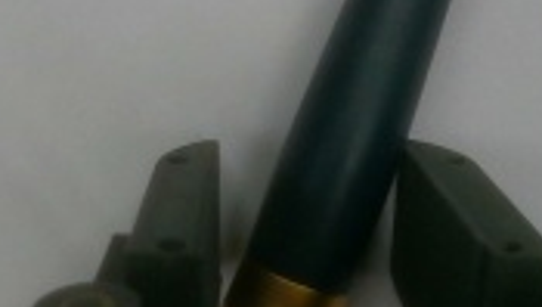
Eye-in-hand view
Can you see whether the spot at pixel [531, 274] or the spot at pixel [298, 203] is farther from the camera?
The spot at pixel [298, 203].
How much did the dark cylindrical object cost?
The photo doesn't show its price, so I can't tell.
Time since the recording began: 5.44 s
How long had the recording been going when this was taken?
It had been going for 5.44 seconds.
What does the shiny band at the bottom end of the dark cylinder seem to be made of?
Gold-coloured metal, by the look of it
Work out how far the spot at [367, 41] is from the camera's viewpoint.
0.092 metres.
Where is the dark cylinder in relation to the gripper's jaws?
Between the two jaws
